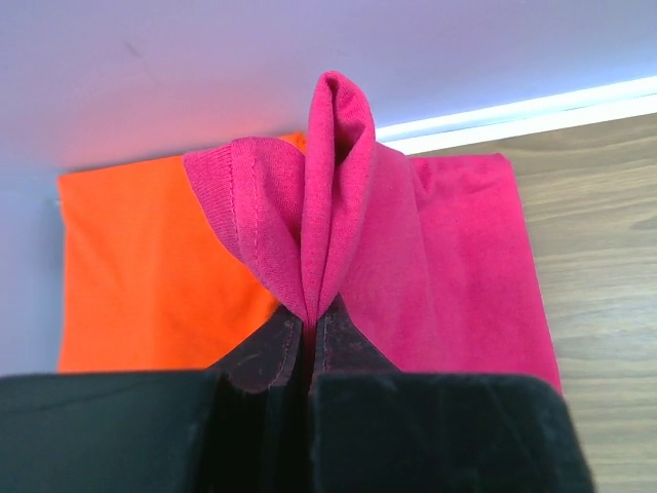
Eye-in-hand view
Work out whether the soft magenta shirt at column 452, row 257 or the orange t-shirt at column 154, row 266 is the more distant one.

orange t-shirt

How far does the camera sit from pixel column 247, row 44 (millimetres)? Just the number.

191

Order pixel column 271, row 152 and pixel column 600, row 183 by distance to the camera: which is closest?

pixel column 271, row 152

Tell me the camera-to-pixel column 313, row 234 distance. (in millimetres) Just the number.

111

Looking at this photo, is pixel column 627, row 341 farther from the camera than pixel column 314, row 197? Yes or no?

Yes.

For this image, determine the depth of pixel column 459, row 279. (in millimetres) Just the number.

247

